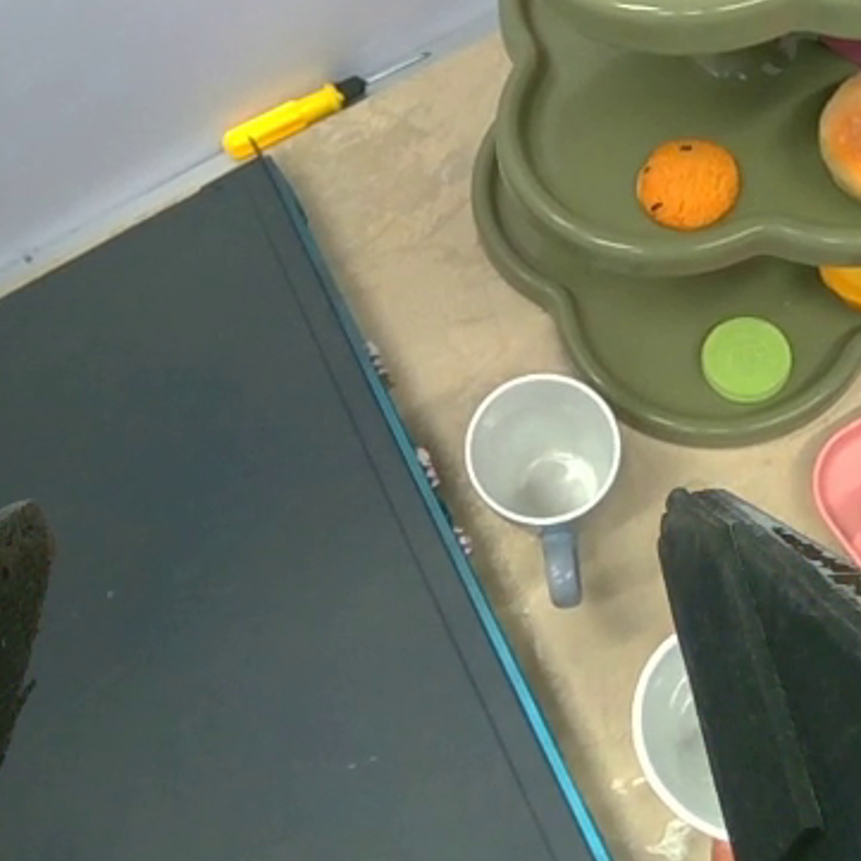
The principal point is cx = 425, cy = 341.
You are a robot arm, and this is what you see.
Q: Assuming the axes x forward, y left, z up, what is the location of the small orange cookie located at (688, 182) in mm relative to the camera?
A: (423, -108, 66)
Q: Give the position of the bottom tier in the camera frame (x forward, y left, z up), in mm.
A: (552, -114, 11)
